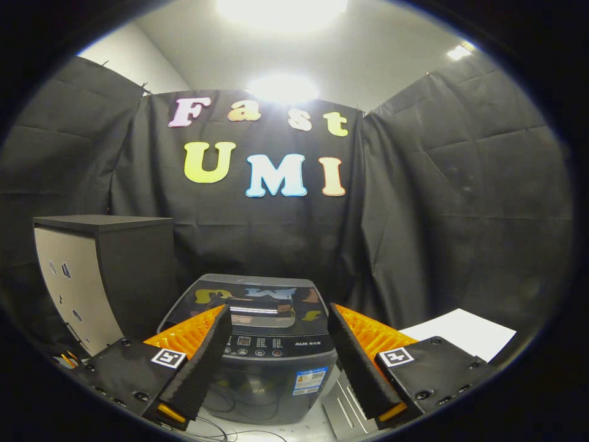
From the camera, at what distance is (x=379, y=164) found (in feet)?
3.85

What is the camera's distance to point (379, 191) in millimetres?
1131

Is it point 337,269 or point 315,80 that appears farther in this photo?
point 315,80

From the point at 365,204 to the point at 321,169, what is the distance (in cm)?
36.7

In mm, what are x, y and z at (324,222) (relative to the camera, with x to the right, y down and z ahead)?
(183, 10, 1199)

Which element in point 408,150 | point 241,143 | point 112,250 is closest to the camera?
point 112,250

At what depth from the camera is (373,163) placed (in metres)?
1.21

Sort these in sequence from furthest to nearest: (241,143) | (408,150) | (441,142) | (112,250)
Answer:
(241,143) > (408,150) > (441,142) > (112,250)

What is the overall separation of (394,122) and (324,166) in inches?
23.49

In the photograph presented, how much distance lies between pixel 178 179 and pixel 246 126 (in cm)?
58.7

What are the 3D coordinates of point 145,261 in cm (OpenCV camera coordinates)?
(-35.0, 10.7, 37.0)

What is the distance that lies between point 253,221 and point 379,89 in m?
1.75

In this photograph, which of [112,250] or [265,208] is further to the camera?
[265,208]

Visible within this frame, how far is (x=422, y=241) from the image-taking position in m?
0.82

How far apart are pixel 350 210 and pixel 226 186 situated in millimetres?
772

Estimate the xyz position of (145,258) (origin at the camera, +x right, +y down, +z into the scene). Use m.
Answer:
(-0.348, 0.096, 0.368)

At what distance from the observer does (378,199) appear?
1.11 metres

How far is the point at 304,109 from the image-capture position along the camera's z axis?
1254mm

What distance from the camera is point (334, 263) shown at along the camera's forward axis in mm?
1222

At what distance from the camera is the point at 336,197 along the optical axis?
48.66 inches

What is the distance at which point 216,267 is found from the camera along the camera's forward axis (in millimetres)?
1019

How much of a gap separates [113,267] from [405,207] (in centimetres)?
118.2
